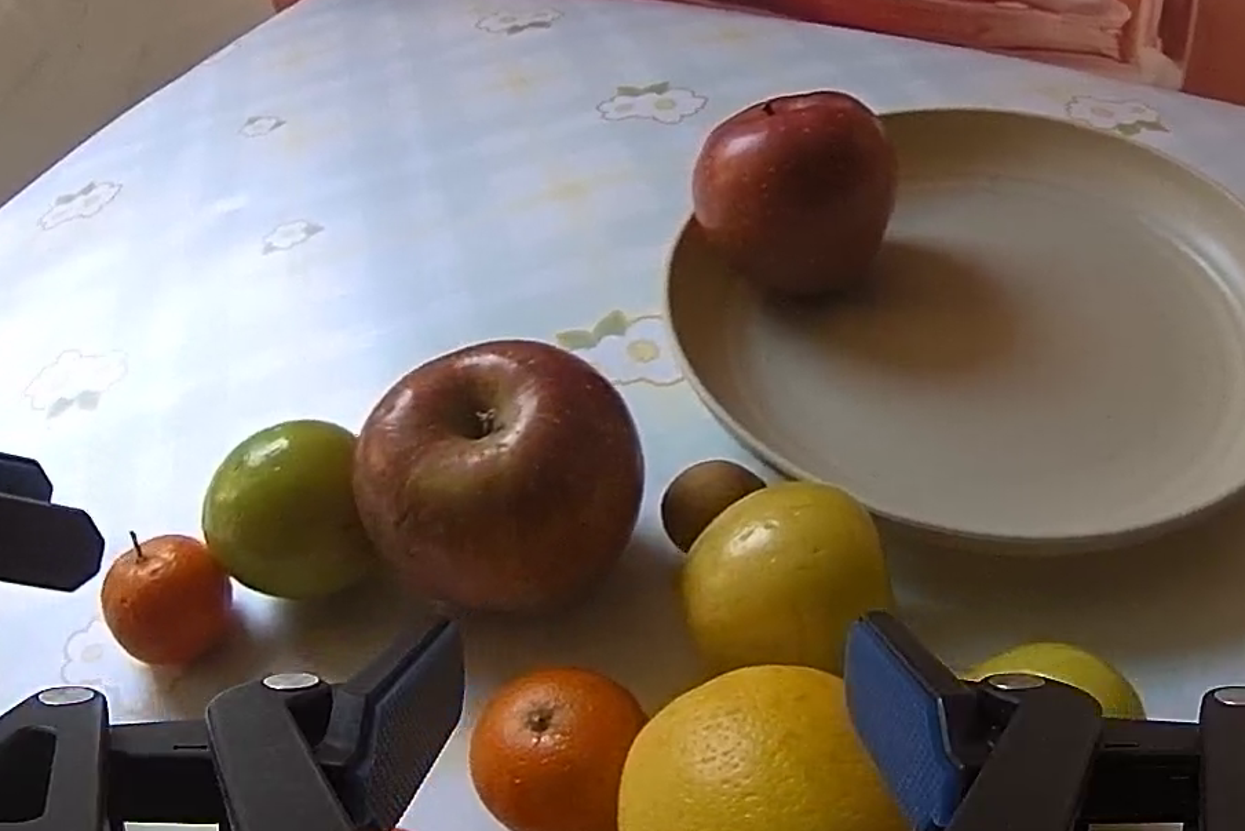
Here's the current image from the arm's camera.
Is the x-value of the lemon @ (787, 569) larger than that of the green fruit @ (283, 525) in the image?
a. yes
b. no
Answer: a
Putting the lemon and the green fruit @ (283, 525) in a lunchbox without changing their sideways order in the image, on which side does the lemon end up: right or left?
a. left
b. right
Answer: b
